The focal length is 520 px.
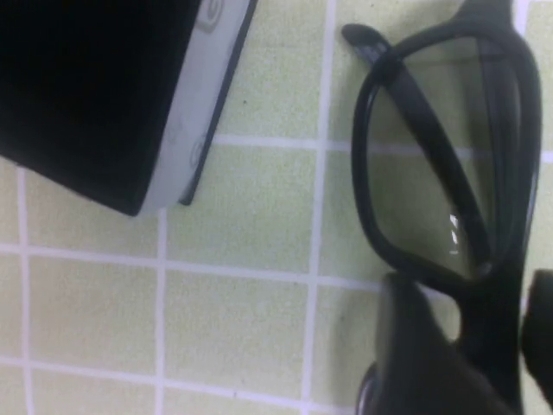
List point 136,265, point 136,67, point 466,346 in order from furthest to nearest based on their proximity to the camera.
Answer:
point 136,265
point 466,346
point 136,67

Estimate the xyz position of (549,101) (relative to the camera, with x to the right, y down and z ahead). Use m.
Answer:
(0.072, -0.029, 0.134)

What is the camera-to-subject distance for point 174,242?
0.536 feet

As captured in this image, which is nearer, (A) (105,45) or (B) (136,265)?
(A) (105,45)

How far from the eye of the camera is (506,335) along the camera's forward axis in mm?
135

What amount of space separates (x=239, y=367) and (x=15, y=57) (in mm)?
108

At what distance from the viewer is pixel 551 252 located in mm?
140

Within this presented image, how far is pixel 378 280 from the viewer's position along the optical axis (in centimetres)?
15.2

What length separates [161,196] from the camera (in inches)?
5.27

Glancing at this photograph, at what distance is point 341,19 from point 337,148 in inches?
1.35

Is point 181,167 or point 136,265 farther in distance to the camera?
point 136,265

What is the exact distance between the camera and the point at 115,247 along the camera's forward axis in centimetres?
16.8

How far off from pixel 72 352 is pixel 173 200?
0.073 metres

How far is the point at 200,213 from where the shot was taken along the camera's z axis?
0.160m

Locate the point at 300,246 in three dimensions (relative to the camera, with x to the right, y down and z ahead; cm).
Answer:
(0.9, 1.0, 15.5)

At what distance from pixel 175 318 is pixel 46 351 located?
0.050 metres

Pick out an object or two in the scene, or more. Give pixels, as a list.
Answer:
- glasses (449, 174)

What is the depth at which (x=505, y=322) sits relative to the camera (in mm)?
135
